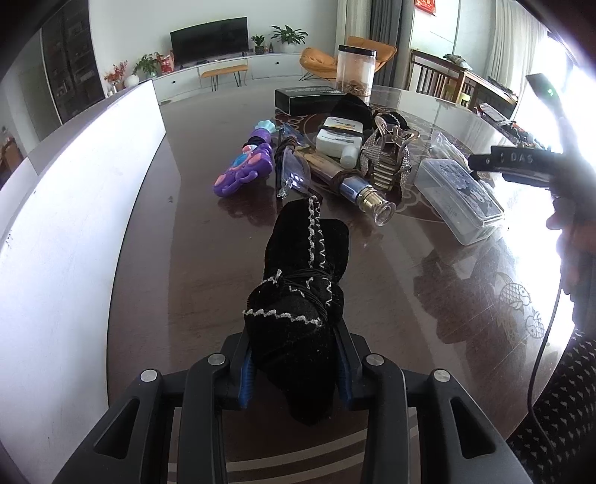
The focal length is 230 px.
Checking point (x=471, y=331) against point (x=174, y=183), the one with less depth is point (x=471, y=331).
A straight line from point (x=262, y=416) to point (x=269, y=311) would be 0.07 m long.
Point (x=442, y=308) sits 0.13 m from the camera.
